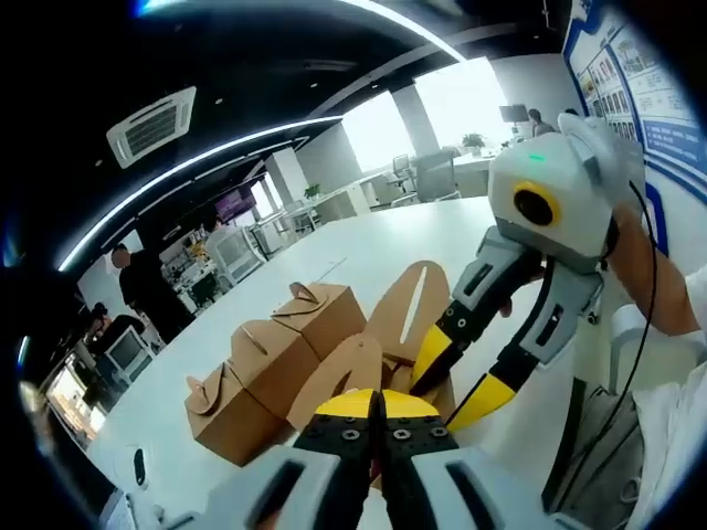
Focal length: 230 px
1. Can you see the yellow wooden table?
nope
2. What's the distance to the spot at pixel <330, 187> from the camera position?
556.5 cm
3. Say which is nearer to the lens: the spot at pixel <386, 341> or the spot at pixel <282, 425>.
the spot at pixel <386, 341>
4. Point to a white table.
<365, 247>
